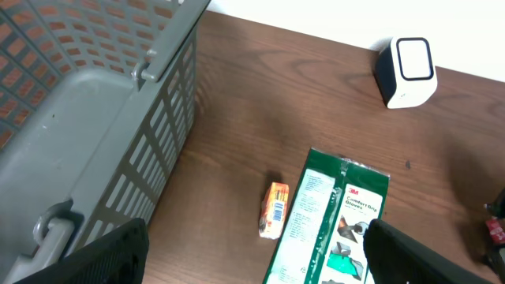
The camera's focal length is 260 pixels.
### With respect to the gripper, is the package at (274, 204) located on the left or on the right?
right

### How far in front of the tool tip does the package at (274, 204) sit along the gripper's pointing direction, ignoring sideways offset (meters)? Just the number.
0.217

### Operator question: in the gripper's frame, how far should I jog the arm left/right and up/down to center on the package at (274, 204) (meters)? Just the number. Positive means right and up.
0.030, -0.168

